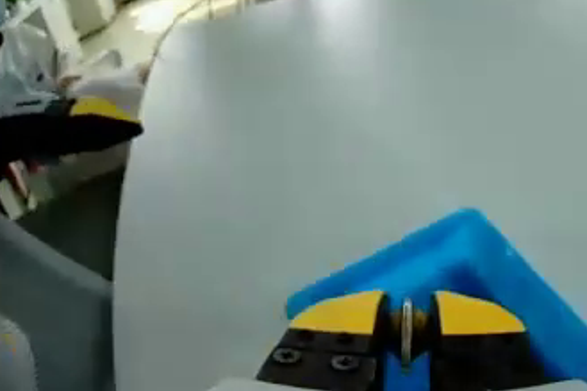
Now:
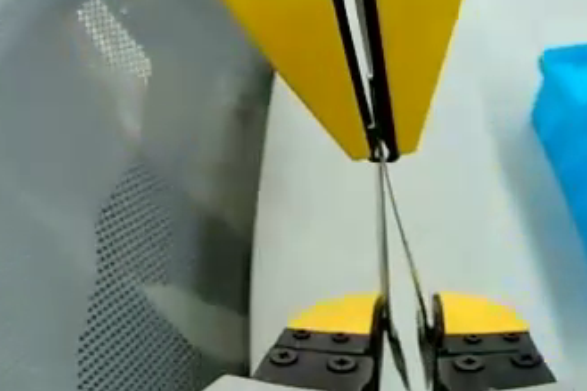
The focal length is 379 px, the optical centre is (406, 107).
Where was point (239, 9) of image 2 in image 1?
moved
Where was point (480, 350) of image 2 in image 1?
on the gripper
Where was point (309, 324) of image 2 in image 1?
on the gripper
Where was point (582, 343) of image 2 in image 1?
out of view
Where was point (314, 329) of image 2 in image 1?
on the gripper
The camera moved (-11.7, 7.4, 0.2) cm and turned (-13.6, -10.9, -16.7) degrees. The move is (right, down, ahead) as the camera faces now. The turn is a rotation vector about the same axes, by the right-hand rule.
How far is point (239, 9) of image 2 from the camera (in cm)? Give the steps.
In image 1: it moved, so can't triangulate
Depth ≈ 5.8 cm
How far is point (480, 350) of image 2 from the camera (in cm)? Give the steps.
In image 1: it moves with the camera, so can't triangulate
Depth ≈ 7.0 cm
